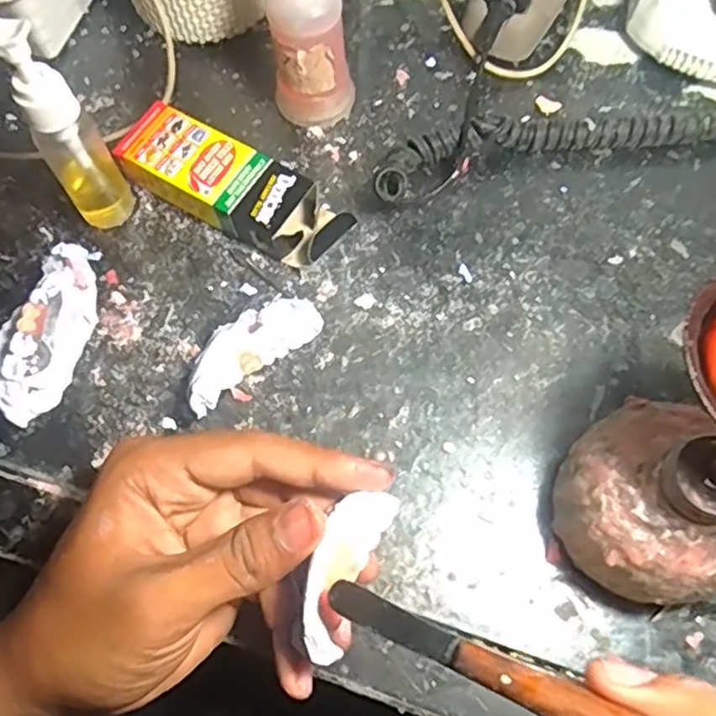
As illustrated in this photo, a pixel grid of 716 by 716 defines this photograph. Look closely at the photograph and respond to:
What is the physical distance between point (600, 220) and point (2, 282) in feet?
1.019

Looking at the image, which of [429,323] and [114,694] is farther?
[429,323]

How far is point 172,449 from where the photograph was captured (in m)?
0.241

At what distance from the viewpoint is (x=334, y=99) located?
1.207 ft

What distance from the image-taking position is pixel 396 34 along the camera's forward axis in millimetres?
401

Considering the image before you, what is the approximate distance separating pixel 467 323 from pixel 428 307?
0.021m

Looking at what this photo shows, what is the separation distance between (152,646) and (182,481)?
2.13 inches

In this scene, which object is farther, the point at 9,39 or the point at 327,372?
the point at 327,372

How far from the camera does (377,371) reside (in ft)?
1.053

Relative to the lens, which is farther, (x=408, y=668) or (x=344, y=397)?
(x=344, y=397)

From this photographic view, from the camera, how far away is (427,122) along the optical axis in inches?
14.75

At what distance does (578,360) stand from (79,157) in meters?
0.256

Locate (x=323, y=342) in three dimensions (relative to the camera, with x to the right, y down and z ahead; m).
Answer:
(-0.017, -0.008, 0.326)

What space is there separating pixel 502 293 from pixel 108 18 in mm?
299

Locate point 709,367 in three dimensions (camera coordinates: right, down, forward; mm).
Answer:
(112, 3, 214)

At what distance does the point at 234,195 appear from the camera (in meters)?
0.331

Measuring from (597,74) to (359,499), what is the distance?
295mm

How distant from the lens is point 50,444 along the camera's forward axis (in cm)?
31.2

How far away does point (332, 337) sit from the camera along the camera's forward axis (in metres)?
0.327

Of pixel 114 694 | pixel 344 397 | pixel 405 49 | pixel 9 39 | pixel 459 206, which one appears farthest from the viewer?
pixel 405 49

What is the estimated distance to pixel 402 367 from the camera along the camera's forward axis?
321mm

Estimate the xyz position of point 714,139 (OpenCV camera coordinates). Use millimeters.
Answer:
(191, -117, 359)

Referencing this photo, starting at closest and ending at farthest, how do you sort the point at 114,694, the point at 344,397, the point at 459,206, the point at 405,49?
the point at 114,694, the point at 344,397, the point at 459,206, the point at 405,49
